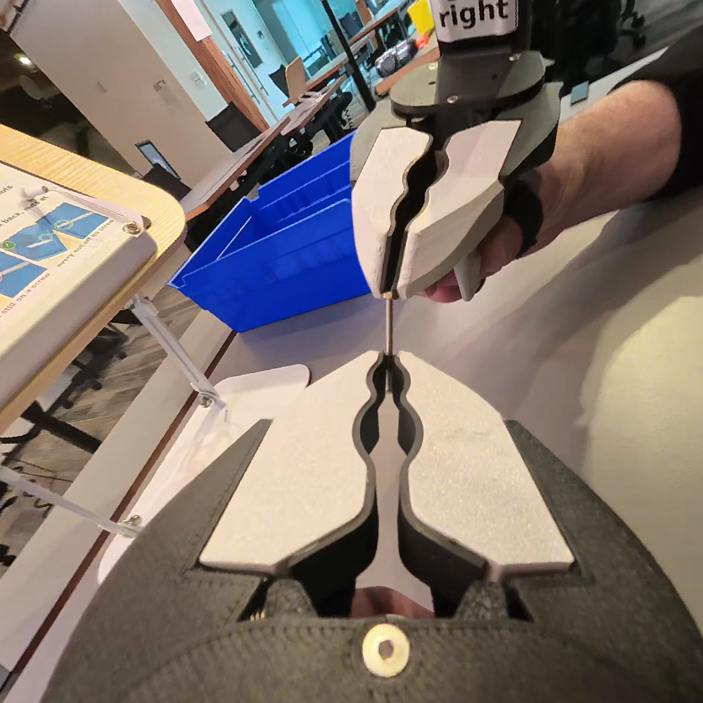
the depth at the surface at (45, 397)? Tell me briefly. 4.030 m from the camera.
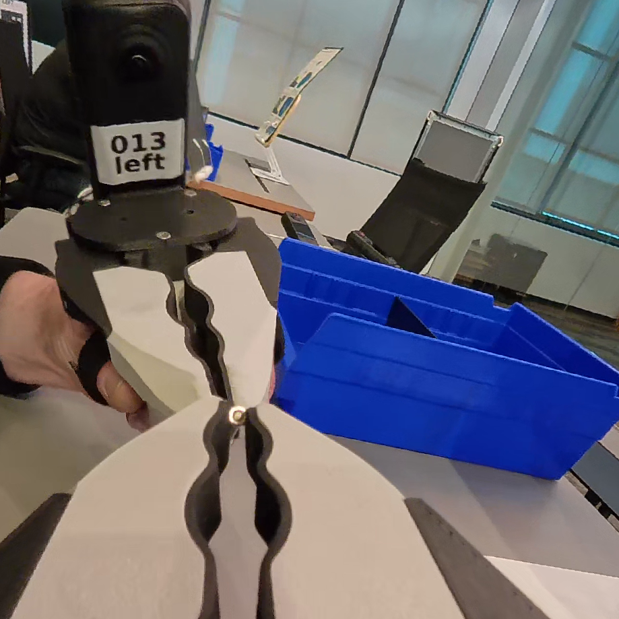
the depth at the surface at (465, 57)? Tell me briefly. 5.560 m from the camera.
